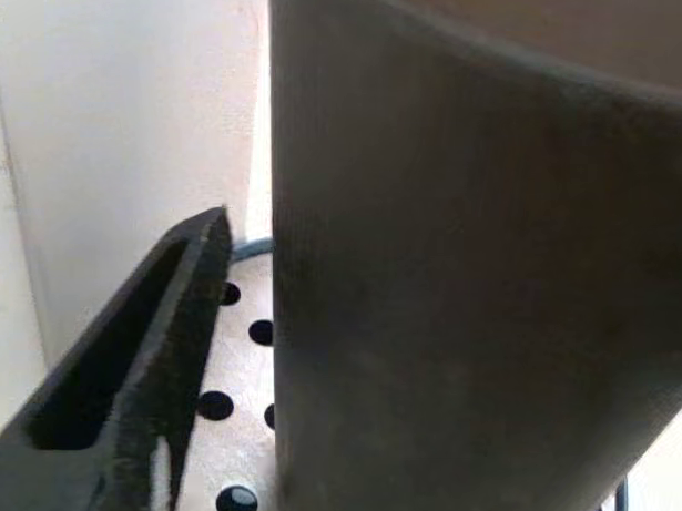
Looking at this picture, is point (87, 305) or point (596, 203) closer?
point (596, 203)

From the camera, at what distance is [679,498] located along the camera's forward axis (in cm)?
22.8

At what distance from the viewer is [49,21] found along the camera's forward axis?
0.372 feet

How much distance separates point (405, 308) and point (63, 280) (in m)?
0.084

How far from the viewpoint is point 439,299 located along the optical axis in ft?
0.258

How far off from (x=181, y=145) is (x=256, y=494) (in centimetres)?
8.0

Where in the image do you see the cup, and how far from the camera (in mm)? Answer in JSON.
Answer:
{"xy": [532, 254], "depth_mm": 69}

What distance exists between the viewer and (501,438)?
91 mm

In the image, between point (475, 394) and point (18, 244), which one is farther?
point (18, 244)

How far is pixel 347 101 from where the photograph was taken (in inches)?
2.88

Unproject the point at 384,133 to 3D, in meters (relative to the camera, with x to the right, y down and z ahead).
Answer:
(0.005, -0.012, 0.071)

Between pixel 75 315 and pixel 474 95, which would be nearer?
pixel 474 95

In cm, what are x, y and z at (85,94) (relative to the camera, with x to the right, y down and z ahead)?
(-4.3, -2.8, 12.8)

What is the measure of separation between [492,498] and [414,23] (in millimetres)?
69

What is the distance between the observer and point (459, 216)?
2.76 inches

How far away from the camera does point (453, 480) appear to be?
0.100 meters

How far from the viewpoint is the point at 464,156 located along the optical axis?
0.216ft

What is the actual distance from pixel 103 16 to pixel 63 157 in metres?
0.025
